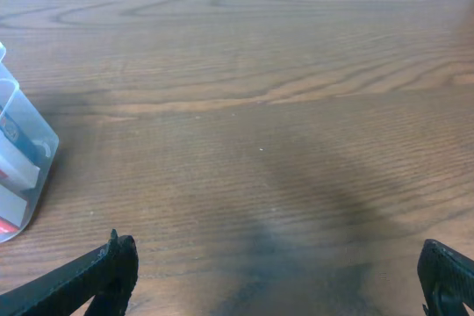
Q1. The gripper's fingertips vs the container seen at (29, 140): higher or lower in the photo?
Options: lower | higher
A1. lower

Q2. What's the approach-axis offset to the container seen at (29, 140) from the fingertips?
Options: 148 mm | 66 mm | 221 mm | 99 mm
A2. 148 mm

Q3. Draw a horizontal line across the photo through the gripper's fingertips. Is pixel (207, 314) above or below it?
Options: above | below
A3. below

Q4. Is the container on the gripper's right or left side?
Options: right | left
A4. left

